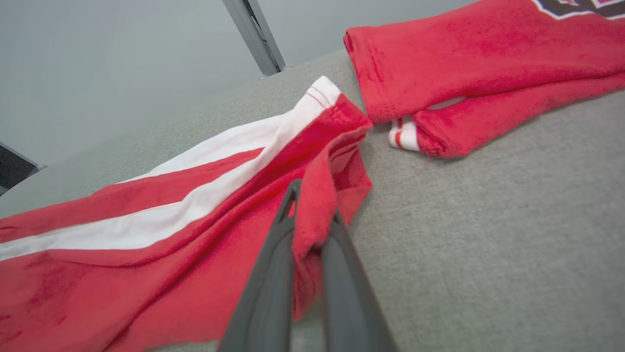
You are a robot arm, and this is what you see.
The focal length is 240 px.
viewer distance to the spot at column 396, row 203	13.7 centimeters
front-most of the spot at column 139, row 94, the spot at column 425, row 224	the spot at column 425, row 224
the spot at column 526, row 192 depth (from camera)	11.8 centimeters
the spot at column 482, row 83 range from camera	14.8 centimeters
